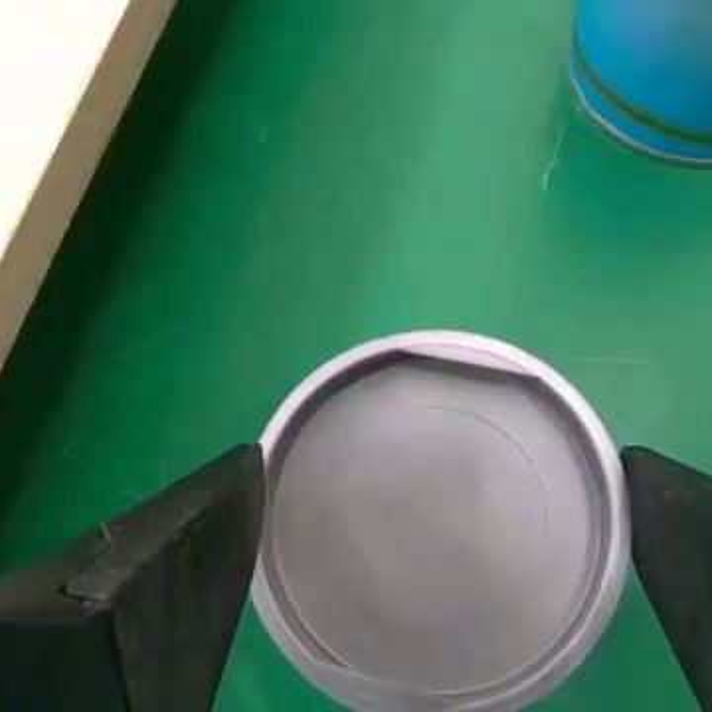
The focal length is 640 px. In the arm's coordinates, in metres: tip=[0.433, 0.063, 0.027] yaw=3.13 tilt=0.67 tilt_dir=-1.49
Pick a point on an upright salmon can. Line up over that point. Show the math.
Upright salmon can: at (438, 519)
Spot straight below the gripper: (444, 474)
Offset right in the picture ≈ -0.002 m
Offset up in the picture ≈ -0.008 m
Picture right, in the arm's axes = (cos(yaw), sin(yaw)) = (cos(3.13), sin(3.13)) = (-1.000, 0.012)
Picture up, in the arm's axes = (-sin(yaw), cos(yaw)) = (-0.012, -1.000)
Move = offset right × picture right + offset up × picture up = -0.002 × (-1.000, 0.012) + (-0.008) × (-0.012, -1.000) = (0.002, 0.008) m
New position = tip + move = (0.433, 0.063) + (0.002, 0.008) = (0.435, 0.071) m
Distance to move = √(0.002² + 0.008²) = 0.008 m
Already lined up (within 0.02 m)? 0.008 < 0.02, so yes
